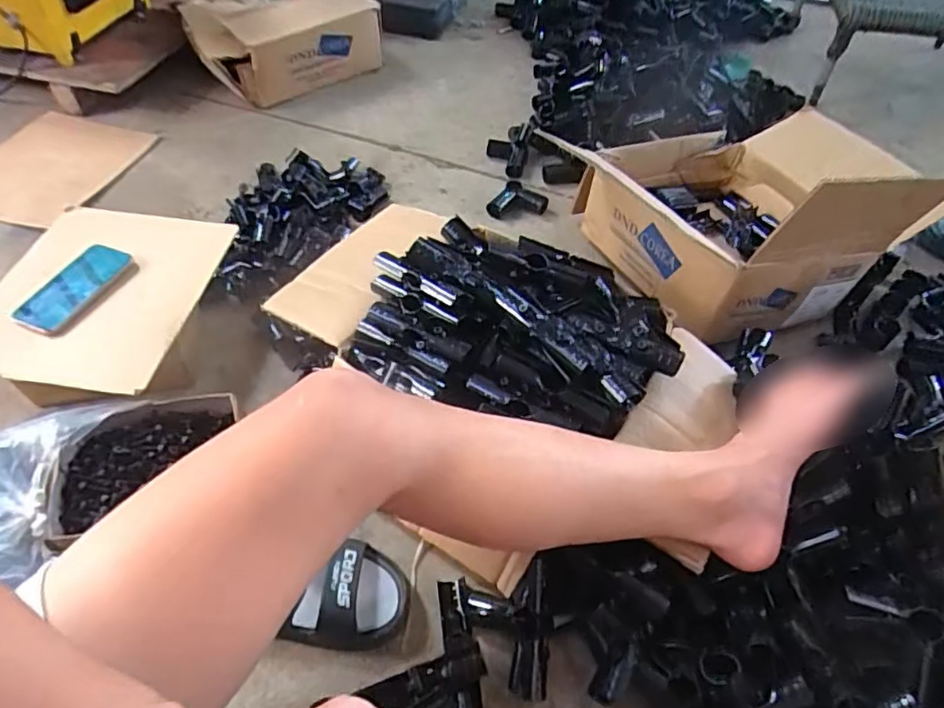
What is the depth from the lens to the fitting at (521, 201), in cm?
106.4
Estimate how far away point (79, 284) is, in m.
0.78
